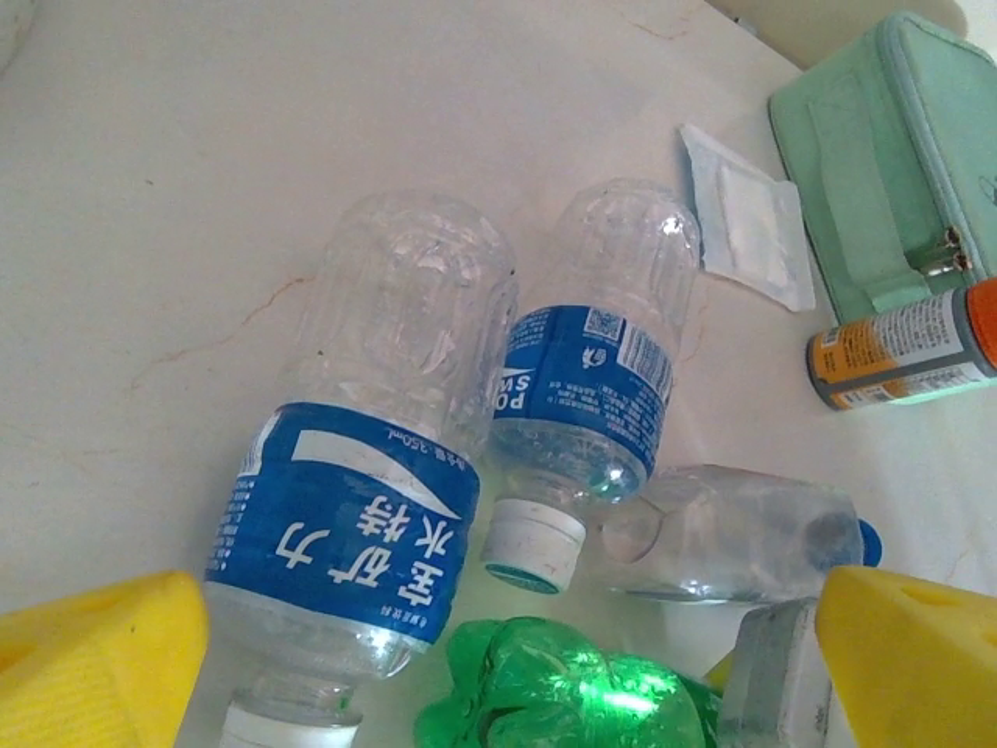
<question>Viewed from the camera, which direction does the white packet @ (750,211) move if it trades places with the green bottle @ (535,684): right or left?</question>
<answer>left</answer>
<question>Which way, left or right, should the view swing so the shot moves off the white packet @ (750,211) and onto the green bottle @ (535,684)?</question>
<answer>left</answer>
